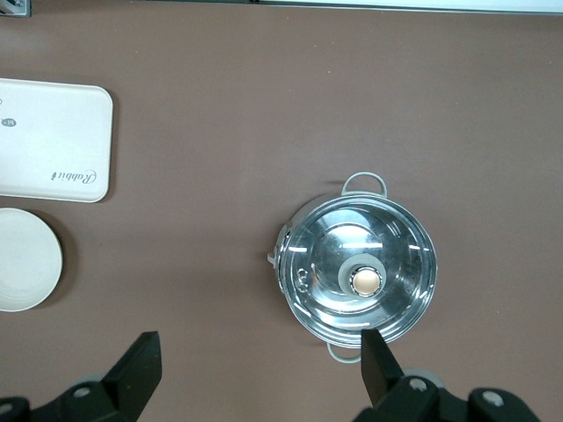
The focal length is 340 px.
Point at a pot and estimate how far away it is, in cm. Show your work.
Position in the image: (353, 259)
Endpoints: (297, 317), (414, 218)
Apparent size = sqrt((414 - 297)^2 + (317 - 218)^2) = 153 px
Real size ≈ 24.1 cm
Distance = focal length * real size / apparent size = 340 * 24.1 / 153 = 53.6 cm
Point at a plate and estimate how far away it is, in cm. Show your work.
Position in the image: (30, 248)
Endpoints: (31, 214), (31, 307)
Apparent size = 307 - 214 = 93 px
Real size ≈ 18.1 cm
Distance = focal length * real size / apparent size = 340 * 18.1 / 93 = 66.2 cm
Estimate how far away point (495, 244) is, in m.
0.649
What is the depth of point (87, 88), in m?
0.638
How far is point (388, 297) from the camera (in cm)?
58.5
